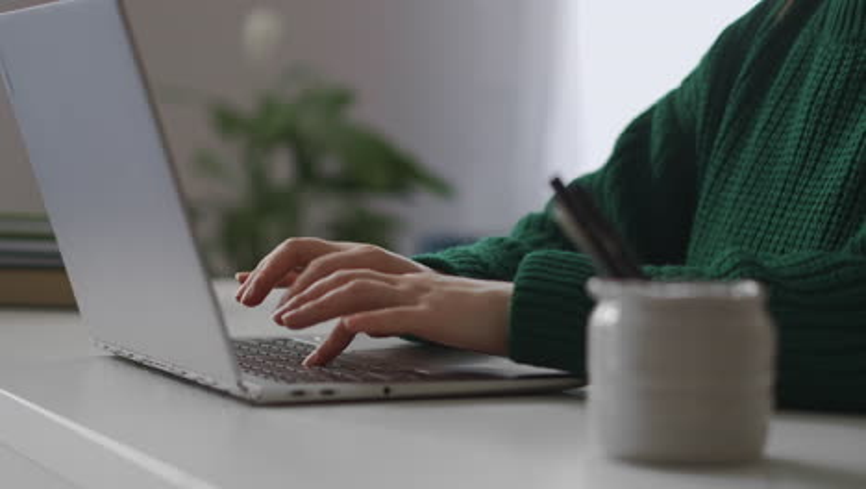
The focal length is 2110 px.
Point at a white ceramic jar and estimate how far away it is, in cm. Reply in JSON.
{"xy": [680, 371], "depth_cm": 107.8}
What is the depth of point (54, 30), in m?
1.379
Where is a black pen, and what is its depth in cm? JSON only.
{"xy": [593, 232], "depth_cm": 111.4}
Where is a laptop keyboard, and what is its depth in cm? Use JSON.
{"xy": [295, 373], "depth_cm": 135.2}
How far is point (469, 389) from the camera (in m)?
1.326
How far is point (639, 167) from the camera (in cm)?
192.9
